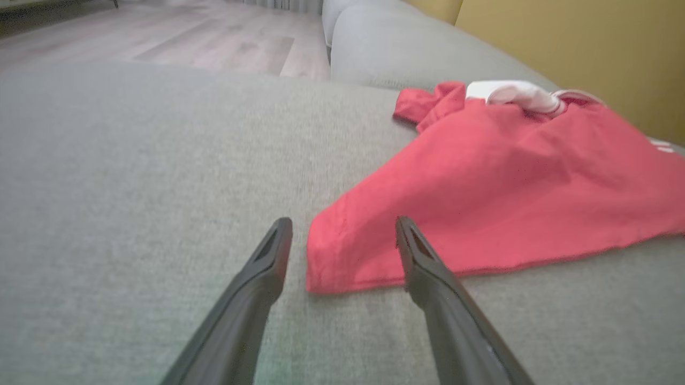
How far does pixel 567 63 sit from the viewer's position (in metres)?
0.687

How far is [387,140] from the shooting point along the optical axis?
0.206 metres

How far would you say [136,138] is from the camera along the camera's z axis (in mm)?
168

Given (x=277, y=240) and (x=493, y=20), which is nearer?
(x=277, y=240)

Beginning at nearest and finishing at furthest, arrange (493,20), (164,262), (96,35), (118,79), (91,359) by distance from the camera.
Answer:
(91,359), (164,262), (118,79), (493,20), (96,35)

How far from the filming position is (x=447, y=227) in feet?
0.464

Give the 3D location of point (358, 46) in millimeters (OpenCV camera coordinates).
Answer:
(40, -394, 644)

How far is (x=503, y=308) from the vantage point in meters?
0.118

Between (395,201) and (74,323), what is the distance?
0.134 meters

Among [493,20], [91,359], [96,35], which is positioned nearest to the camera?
[91,359]

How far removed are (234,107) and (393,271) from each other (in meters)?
0.186

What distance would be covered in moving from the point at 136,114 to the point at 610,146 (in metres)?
0.419

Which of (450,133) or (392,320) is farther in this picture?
(450,133)

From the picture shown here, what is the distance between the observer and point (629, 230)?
6.12 inches

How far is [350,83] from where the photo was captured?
1.836 feet

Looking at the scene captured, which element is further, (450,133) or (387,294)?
(450,133)

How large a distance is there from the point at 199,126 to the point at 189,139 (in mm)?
18

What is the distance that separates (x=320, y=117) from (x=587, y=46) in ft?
2.735

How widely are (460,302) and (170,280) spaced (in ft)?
0.355

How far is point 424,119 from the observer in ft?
0.693

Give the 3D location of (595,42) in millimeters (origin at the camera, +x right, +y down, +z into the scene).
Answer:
(632, -406, 614)

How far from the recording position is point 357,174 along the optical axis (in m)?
0.169

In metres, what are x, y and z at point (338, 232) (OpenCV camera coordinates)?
(-0.002, 0.012, 0.112)
